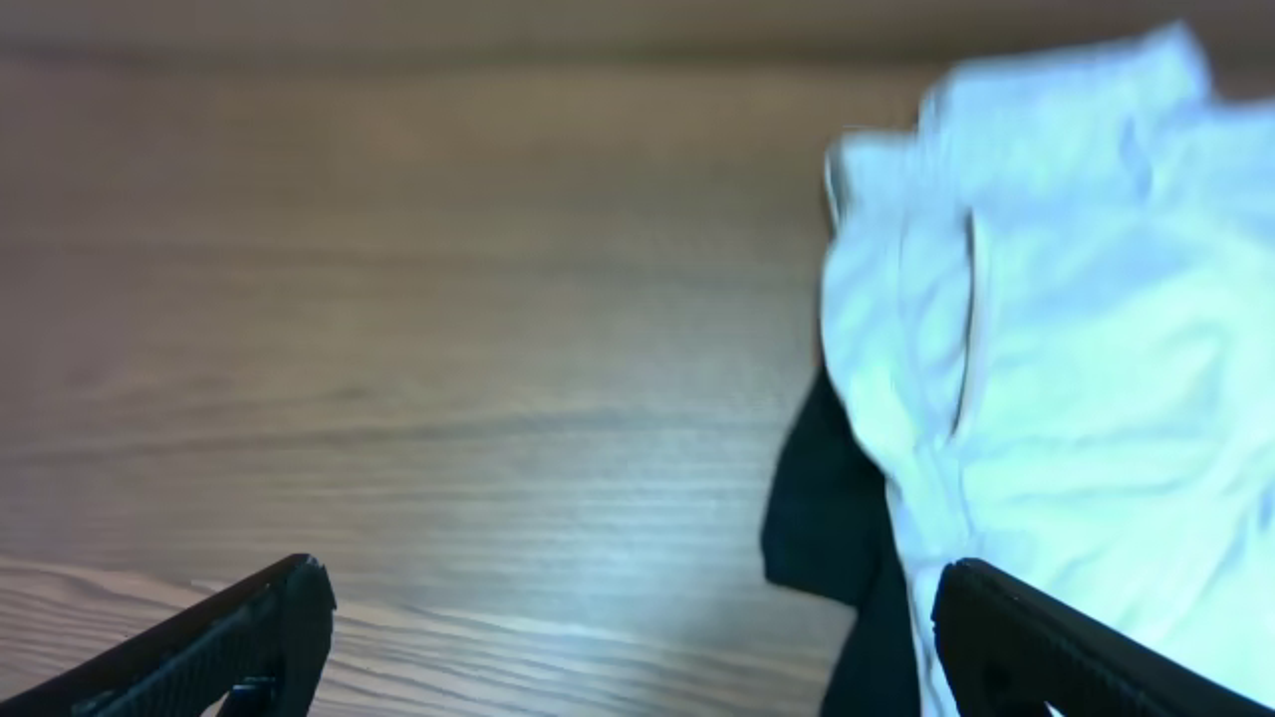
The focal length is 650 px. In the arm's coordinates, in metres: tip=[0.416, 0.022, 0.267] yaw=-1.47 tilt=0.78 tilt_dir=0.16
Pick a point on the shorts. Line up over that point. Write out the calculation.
Shorts: at (1054, 341)
Going straight down, the gripper lands at: (665, 592)
Gap right in the image ~ 0.191 m
Gap up in the image ~ 0.114 m
Image right, in the arm's axes = (cos(yaw), sin(yaw)) = (cos(-1.47), sin(-1.47)) = (0.101, -0.995)
Image up, in the arm's axes = (-sin(yaw), cos(yaw)) = (0.995, 0.101)
Move = gap right * image right + gap up * image up = 0.191 * (0.101, -0.995) + 0.114 * (0.995, 0.101) = (0.133, -0.179) m
Goal = tip + move = (0.416, 0.022) + (0.133, -0.179) = (0.549, -0.157) m
Distance to move = sqrt(0.133**2 + (-0.179)**2) = 0.223 m
Lined up before moving (within 0.02 m)? 0.223 >= 0.02, so no
